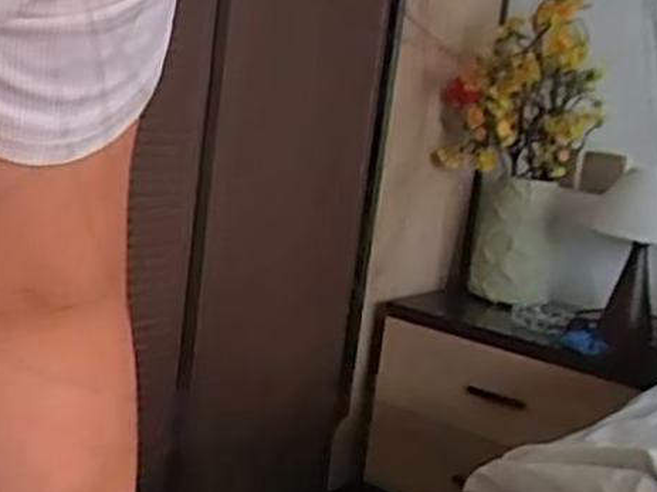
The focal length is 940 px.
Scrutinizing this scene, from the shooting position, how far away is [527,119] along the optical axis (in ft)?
6.070

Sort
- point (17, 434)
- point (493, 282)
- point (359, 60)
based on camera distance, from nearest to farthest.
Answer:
point (17, 434)
point (359, 60)
point (493, 282)

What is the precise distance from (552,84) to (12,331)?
163.4 cm

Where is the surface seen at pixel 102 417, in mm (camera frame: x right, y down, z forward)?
(-86, 66, 353)

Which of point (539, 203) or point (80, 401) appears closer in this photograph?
point (80, 401)

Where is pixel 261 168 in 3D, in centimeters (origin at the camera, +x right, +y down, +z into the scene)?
(-12.3, -14.4, 172.7)

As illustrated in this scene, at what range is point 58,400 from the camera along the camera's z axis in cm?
33.7

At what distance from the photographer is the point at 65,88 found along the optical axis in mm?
281

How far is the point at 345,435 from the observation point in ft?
6.129

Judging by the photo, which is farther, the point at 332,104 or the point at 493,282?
the point at 493,282

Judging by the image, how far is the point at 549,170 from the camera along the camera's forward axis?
1.832 metres

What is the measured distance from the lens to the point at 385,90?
1.739 metres

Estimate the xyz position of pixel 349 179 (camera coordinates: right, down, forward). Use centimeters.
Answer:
(3.9, -12.5, 176.6)

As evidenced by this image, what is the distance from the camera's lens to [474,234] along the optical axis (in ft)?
6.672

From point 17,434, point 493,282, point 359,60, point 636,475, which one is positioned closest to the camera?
point 17,434

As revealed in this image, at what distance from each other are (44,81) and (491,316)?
1.673 metres

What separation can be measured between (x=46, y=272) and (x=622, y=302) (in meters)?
1.597

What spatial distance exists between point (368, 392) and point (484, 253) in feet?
1.240

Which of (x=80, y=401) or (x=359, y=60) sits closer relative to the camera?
(x=80, y=401)

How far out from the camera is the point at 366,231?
180.9cm

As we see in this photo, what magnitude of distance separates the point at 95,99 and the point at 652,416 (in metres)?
1.093

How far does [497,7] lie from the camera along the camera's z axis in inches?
73.19

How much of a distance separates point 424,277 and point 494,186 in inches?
9.64
